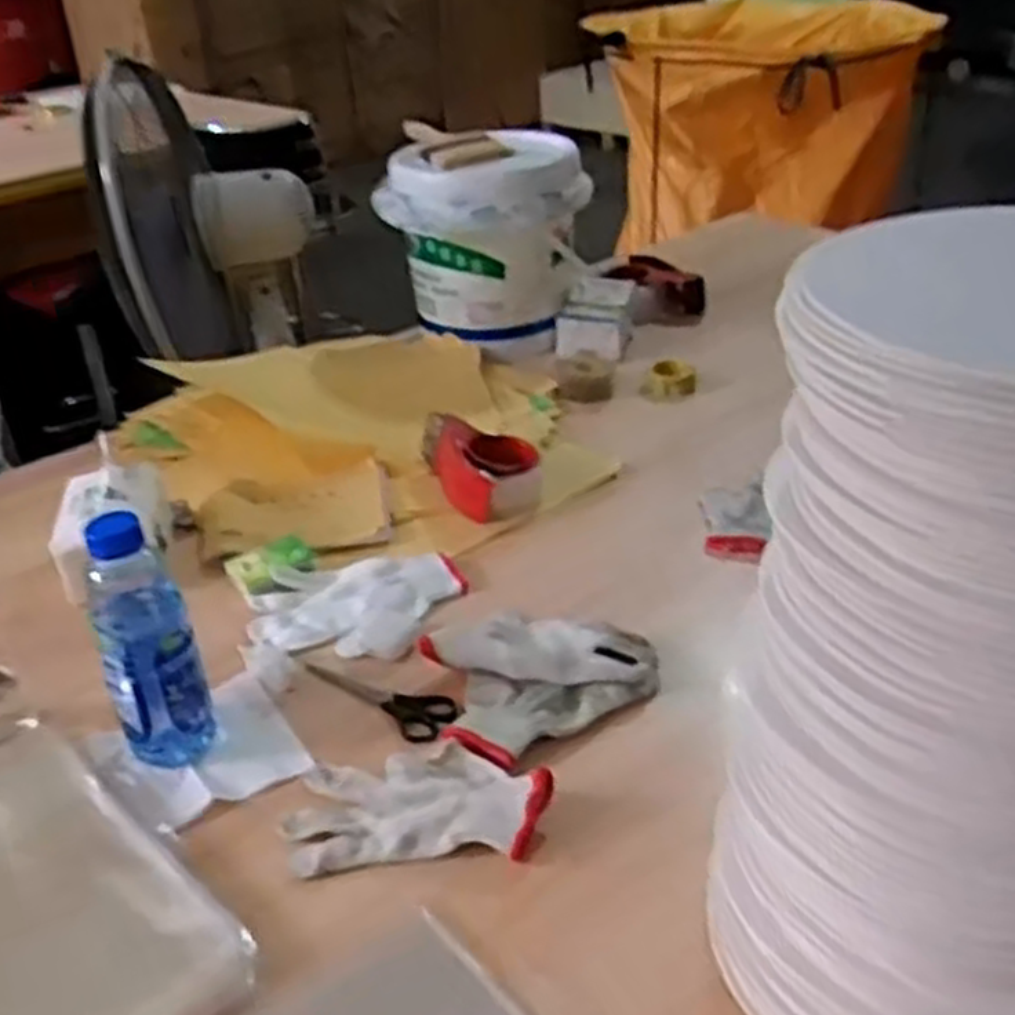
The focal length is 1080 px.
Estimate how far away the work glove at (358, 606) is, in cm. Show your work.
Edge pixels: (253, 606), (468, 589)
Real size ~ 19.6 cm
Size in pixels = sqrt((468 - 253)**2 + (606 - 589)**2) = 216 px
Distance = focal length * real size / size in pixels = 1080 * 19.6 / 216 = 98.0 cm
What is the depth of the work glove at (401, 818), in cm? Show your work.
Edge pixels: (282, 825), (552, 798)
Real size ~ 19.3 cm
Size in pixels = sqrt((552 - 282)**2 + (825 - 798)**2) = 271 px
Distance = focal length * real size / size in pixels = 1080 * 19.3 / 271 = 76.9 cm
